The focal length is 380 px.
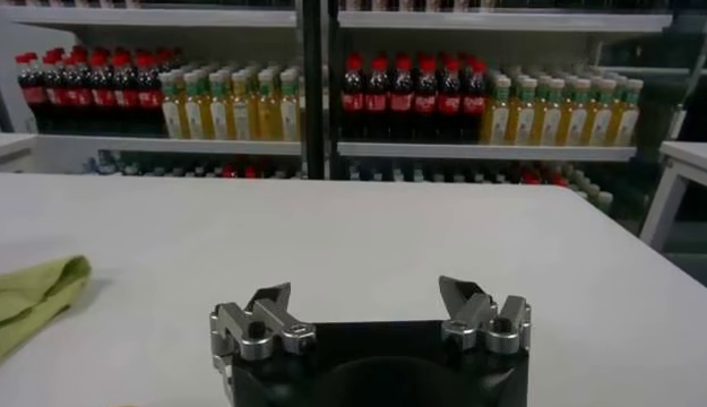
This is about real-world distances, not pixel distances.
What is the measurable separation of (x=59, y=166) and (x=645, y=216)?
1972 millimetres

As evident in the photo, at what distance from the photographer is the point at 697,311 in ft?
1.174

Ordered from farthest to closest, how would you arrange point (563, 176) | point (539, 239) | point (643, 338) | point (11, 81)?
point (11, 81) > point (563, 176) > point (539, 239) > point (643, 338)

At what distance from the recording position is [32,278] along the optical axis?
37.8cm

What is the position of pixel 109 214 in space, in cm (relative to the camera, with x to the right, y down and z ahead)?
(-34.7, 1.5, 53.3)

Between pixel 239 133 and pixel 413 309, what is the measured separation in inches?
37.26

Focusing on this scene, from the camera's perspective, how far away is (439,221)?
1.723 ft

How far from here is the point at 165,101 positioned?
1.126 m

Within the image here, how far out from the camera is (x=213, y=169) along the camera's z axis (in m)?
1.343

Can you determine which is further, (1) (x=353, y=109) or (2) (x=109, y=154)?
(2) (x=109, y=154)

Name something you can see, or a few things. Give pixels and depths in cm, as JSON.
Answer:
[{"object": "green cloth", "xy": [32, 294], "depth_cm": 36.7}]

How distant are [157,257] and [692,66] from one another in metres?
1.240

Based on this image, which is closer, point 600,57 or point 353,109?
point 353,109

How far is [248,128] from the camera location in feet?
3.740

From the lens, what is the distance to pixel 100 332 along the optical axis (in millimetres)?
327

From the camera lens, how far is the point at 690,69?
3.085ft

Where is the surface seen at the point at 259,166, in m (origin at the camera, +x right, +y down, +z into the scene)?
(-0.323, -0.127, 1.299)

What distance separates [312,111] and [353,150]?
178mm
